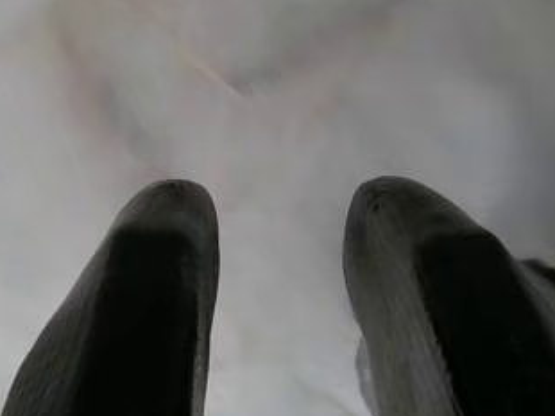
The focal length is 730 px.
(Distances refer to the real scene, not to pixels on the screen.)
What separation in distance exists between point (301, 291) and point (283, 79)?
18.8 cm

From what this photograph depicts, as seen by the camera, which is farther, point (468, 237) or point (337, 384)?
point (337, 384)

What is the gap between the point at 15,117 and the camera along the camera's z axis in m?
0.663

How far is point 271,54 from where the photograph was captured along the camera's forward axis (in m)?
0.644

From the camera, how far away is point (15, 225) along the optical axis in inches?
26.29

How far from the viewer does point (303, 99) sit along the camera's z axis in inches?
25.36

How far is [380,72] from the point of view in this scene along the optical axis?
2.096 feet

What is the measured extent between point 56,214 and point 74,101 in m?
0.106

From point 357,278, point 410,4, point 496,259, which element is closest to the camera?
point 496,259

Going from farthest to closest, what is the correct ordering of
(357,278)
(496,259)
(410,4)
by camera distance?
(410,4)
(357,278)
(496,259)

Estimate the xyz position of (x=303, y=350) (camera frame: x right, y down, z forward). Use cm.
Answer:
(2.2, 12.4, 65.3)

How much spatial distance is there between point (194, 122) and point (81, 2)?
0.155 metres

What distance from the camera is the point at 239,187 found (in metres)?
0.652

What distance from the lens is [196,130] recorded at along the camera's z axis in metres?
0.652

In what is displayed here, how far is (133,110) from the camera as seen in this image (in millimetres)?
654

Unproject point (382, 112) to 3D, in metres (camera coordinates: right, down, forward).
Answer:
(0.091, -0.085, 0.641)

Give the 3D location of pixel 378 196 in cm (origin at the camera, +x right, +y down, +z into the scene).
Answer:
(1.3, -0.2, 9.3)

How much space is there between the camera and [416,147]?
2.103 ft

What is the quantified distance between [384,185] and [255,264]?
562 millimetres

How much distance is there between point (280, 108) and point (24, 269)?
0.280 m

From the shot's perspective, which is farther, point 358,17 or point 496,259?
point 358,17

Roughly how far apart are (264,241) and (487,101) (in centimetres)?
22.9

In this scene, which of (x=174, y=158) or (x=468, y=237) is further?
(x=174, y=158)
